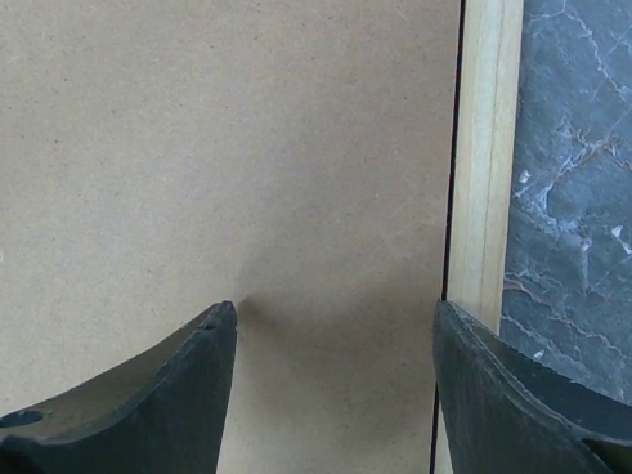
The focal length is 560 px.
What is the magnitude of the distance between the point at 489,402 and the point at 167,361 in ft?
0.187

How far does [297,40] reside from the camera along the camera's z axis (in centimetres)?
16.1

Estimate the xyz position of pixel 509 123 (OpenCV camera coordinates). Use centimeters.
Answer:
(5.5, -3.2, 15.7)

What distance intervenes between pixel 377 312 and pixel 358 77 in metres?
0.068

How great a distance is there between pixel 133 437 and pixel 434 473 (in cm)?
11.4

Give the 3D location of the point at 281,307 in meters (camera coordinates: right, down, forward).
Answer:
(-0.010, 0.021, 0.164)

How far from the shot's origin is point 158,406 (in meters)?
0.088

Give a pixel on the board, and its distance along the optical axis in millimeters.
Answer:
(115, 132), 166 millimeters

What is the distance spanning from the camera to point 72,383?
0.170 metres

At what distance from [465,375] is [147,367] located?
61 millimetres

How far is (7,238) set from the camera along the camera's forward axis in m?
0.169

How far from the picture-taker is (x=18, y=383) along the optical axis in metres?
0.171

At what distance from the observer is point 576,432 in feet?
0.209

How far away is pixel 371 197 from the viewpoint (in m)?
0.161

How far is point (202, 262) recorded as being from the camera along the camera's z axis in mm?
165
